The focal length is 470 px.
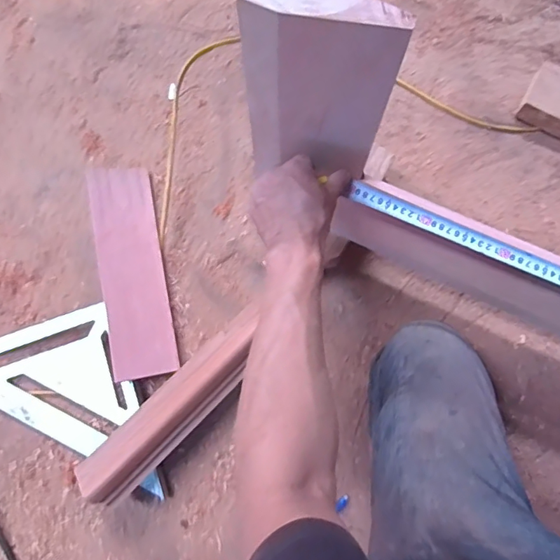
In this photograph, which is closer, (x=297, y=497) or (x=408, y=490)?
(x=297, y=497)

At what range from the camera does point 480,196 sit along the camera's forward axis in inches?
30.46

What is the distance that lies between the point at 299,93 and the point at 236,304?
39.7 cm

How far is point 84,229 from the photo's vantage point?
0.798m

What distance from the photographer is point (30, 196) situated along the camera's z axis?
81.9cm

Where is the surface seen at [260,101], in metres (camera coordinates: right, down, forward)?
(-0.019, -0.179, 0.468)

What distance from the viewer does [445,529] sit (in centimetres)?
45.0

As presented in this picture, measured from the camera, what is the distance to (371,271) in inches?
30.48

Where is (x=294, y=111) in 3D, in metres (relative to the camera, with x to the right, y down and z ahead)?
(0.015, -0.168, 0.464)

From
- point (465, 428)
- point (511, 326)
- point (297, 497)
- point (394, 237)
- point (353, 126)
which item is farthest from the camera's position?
point (511, 326)

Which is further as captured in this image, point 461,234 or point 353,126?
point 461,234

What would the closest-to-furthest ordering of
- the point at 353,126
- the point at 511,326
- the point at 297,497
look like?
the point at 297,497 < the point at 353,126 < the point at 511,326

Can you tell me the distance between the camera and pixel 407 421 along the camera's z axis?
0.519 meters

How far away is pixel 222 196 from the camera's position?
2.650 feet

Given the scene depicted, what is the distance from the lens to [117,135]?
84.4 centimetres

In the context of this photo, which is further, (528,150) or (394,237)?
(528,150)

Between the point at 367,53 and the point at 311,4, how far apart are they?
62 millimetres

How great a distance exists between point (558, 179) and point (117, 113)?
0.785 metres

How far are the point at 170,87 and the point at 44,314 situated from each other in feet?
1.489

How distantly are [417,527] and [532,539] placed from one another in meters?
0.104

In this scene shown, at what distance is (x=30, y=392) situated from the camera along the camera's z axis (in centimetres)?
73.4

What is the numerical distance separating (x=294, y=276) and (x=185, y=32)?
0.684 metres

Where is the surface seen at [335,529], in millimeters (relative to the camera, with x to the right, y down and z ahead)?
(35, 154, 298)
